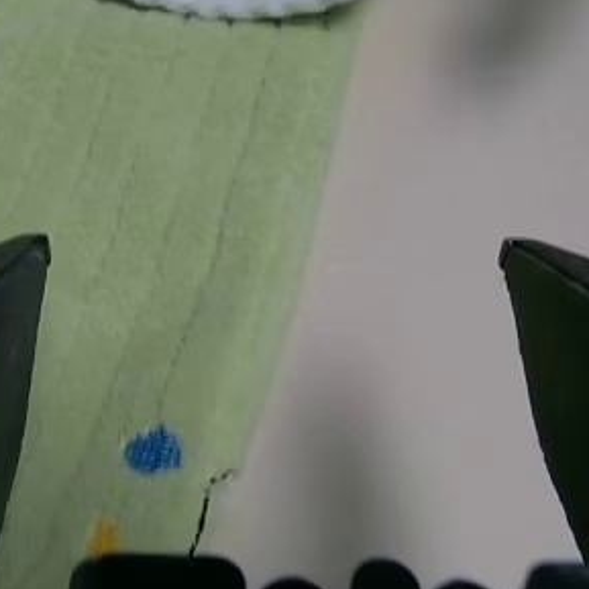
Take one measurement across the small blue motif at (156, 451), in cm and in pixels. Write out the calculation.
Physical span ≈ 1.2 cm
Endpoints: (129, 464), (179, 441)
Span in pixels = sqrt((179 - 129)^2 + (464 - 441)^2) = 55 px
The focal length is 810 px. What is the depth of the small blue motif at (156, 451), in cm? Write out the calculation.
Distance = focal length * physical span / span in pixels = 810 * 1.2 / 55 = 17.7 cm
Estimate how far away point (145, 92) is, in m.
0.226
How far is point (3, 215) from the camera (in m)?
0.202
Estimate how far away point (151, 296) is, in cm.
19.5
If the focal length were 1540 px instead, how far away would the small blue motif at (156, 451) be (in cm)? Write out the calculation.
Distance = focal length * physical span / span in pixels = 1540 * 1.2 / 55 = 33.6 cm
